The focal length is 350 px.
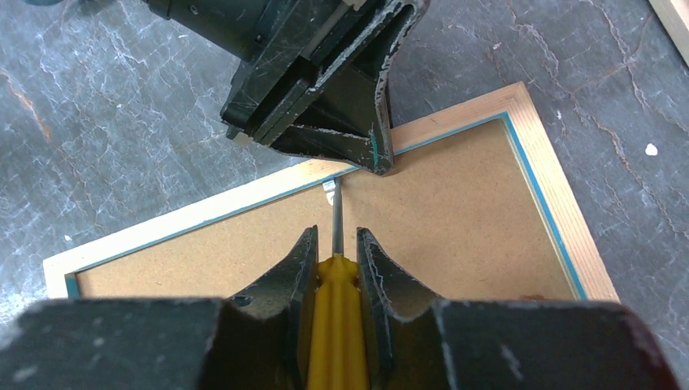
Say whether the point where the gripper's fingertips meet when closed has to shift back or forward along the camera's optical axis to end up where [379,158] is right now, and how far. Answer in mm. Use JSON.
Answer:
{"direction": "forward", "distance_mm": 49}

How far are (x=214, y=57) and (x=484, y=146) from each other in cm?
20.0

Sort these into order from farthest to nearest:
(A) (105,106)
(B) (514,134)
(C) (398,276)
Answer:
(A) (105,106) > (B) (514,134) > (C) (398,276)

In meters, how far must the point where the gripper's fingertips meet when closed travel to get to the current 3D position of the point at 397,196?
0.079

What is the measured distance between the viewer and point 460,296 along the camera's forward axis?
207mm

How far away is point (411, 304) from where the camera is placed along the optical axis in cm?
7.1

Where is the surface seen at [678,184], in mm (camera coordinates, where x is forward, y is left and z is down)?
(204, -196, -7)

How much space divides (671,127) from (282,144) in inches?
8.99

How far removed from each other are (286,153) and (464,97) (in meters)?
0.126

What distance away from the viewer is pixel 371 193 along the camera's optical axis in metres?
0.221

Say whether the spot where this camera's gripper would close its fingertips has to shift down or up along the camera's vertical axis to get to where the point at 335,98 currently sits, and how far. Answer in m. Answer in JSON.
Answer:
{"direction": "up", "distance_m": 0.061}

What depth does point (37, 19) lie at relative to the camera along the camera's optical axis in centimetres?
28.7

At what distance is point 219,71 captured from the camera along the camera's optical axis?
0.257m

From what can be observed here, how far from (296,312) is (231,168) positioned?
197mm

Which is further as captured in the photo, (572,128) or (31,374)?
(572,128)

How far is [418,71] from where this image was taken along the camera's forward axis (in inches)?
9.21

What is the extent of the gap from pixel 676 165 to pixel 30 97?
1.503ft

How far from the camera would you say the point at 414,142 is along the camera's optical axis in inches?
8.26

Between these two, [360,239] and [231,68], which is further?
[231,68]

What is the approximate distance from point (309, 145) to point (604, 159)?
0.178 m

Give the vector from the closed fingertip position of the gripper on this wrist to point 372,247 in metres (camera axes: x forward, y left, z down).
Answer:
(-0.034, -0.011, 0.000)

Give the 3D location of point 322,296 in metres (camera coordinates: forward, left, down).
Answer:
(0.105, 0.006, 0.030)

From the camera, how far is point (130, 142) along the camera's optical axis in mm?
262

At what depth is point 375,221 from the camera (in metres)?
0.219

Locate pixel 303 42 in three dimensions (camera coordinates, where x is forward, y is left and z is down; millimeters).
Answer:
(115, 13, -51)

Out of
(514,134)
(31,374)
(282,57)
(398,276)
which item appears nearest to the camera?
(31,374)

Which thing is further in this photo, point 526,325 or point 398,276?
point 398,276
